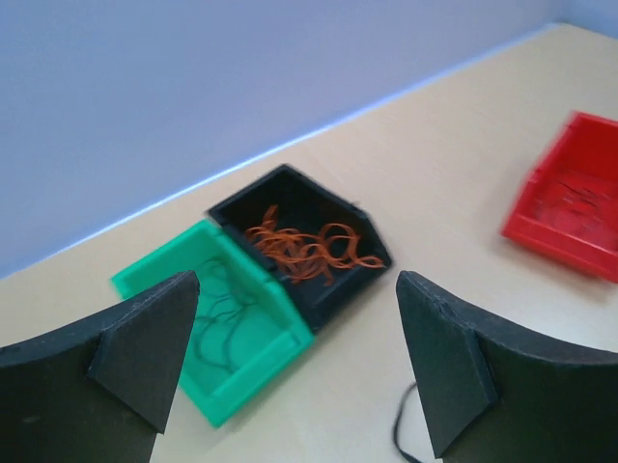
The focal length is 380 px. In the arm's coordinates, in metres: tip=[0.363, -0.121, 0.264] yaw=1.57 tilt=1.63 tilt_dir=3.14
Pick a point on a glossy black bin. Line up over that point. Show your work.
Glossy black bin: at (307, 206)
Where the gripper would land: (352, 443)
Gap right in the image: about -0.034 m
Gap up in the image: about 0.258 m
Image right, in the arm's axes = (cos(yaw), sin(yaw)) = (cos(1.57), sin(1.57)) = (0.001, 1.000)
Image up, in the arm's axes = (-sin(yaw), cos(yaw)) = (-1.000, 0.001)
Move = gap right * image right + gap up * image up = -0.034 * (0.001, 1.000) + 0.258 * (-1.000, 0.001) = (-0.258, -0.034) m
New position = tip + move = (0.363, -0.121) + (-0.258, -0.034) = (0.105, -0.155) m
Length of the move = sqrt((-0.258)^2 + (-0.034)^2) = 0.260 m
Lined up already (within 0.02 m)? 0.260 >= 0.02, so no
